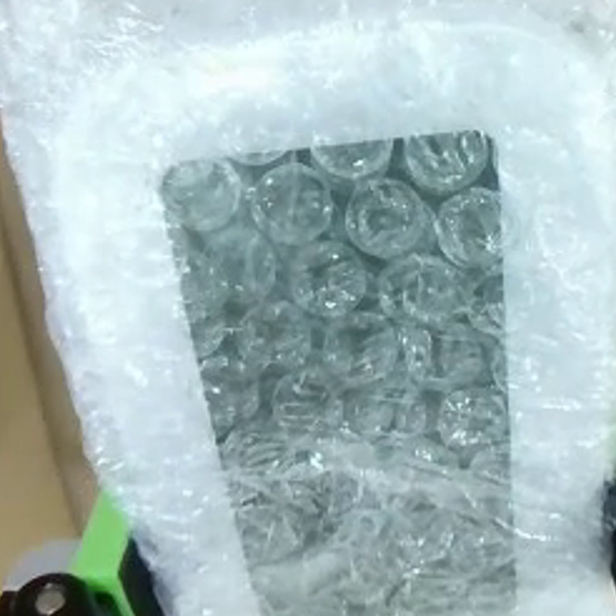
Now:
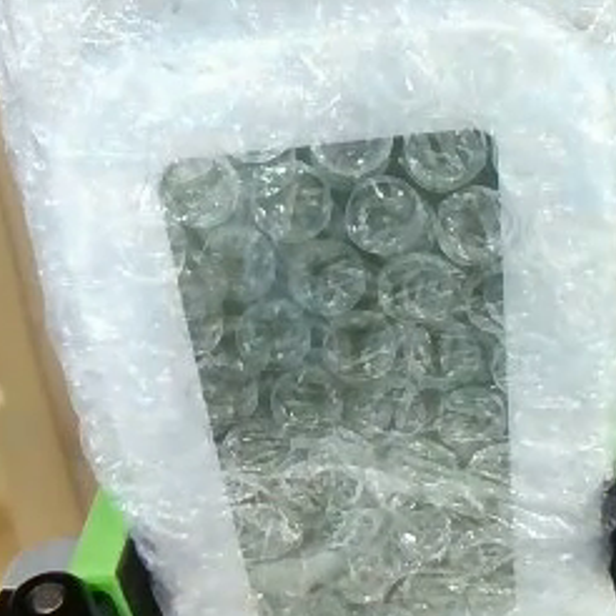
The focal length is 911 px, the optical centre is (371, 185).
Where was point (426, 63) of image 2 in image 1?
moved
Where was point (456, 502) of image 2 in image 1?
moved
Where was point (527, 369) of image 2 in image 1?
moved
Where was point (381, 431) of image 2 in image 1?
moved
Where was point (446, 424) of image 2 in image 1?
moved
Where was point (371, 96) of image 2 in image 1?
moved
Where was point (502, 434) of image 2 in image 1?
moved
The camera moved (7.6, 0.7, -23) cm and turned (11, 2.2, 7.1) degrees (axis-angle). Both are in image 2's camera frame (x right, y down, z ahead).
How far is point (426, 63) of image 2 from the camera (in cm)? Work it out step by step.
In image 1: it moved, so can't triangulate
Depth ≈ 10.2 cm
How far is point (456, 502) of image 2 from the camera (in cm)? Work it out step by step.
In image 1: it moved, so can't triangulate
Depth ≈ 12.4 cm
